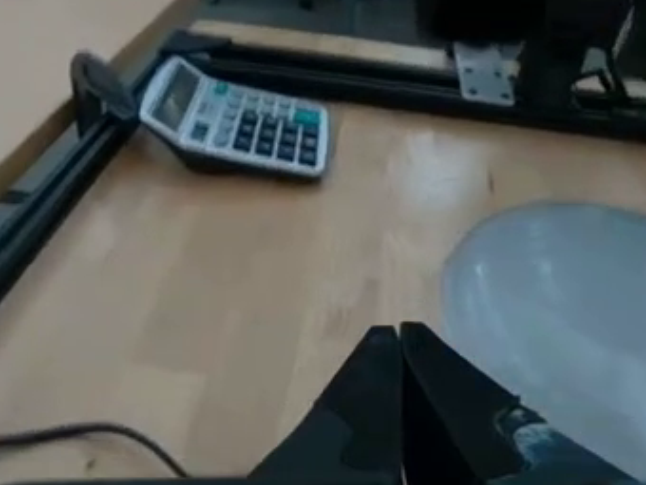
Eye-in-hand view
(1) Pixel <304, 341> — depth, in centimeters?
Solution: 34.4 cm.
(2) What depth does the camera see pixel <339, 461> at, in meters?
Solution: 0.061 m.
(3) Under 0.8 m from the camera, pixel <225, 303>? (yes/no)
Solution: Yes.
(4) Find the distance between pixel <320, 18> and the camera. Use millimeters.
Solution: 3186 mm.
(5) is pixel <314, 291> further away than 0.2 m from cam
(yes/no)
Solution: Yes.
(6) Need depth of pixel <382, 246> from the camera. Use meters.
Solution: 0.420 m.
